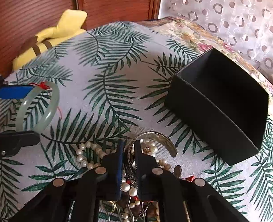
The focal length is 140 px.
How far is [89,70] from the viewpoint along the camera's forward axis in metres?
0.212

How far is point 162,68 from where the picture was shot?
22.5 centimetres

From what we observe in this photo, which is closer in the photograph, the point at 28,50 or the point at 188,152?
the point at 188,152

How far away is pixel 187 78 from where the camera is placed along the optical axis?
0.569 ft

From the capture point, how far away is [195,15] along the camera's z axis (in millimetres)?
1460

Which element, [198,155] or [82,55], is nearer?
[198,155]

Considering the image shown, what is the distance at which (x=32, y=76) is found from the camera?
20.2 cm

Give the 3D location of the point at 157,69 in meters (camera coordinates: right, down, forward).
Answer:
(0.036, -0.069, 0.222)

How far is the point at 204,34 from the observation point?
0.999m

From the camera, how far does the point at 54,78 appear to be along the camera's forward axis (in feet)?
0.654

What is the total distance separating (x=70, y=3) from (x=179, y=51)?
738 mm

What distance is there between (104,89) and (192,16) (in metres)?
2.066

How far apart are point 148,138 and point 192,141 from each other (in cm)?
5.8

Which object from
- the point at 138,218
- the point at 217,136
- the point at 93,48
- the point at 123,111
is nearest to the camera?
the point at 138,218

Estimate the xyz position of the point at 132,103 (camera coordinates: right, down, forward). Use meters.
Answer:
(-0.006, -0.009, 0.180)

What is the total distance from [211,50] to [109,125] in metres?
0.196

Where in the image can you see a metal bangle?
(155, 141)

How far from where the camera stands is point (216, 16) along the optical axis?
126.0 cm
